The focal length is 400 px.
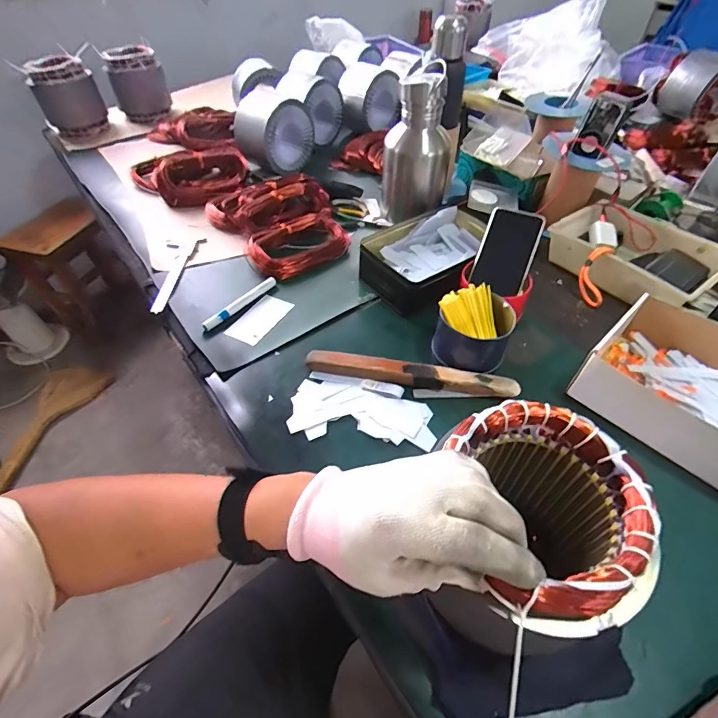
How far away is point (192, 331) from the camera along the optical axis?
1.967 ft

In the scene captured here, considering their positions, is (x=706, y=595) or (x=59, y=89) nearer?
(x=706, y=595)

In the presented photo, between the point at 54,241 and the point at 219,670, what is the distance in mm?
1664

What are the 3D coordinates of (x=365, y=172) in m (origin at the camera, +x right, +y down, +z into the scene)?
(0.018, -0.477, 1.026)

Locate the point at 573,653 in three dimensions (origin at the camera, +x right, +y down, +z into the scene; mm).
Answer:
(177, 243, 331)

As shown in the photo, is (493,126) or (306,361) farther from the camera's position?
(493,126)

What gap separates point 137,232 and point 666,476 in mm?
939

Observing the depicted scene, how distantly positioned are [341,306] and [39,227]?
143.3 cm

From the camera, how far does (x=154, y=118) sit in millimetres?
1177

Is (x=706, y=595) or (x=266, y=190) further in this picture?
(x=266, y=190)

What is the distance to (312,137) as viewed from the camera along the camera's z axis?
99.1cm

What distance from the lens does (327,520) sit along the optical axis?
0.877 ft

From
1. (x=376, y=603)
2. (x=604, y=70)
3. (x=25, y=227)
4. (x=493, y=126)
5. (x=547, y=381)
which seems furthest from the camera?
(x=25, y=227)

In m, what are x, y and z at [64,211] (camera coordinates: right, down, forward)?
(-1.102, -0.551, 1.498)

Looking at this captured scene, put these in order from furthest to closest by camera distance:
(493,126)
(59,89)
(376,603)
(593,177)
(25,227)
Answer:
(25,227) → (59,89) → (493,126) → (593,177) → (376,603)

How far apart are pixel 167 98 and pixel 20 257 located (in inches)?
31.83

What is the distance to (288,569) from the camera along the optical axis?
0.52 meters

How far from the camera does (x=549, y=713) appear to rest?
32.0 centimetres

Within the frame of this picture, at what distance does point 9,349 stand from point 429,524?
2.08 meters

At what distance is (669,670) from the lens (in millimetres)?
340

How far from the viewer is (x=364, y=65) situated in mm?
1268

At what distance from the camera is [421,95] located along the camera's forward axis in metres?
0.68

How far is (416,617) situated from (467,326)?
0.35 m
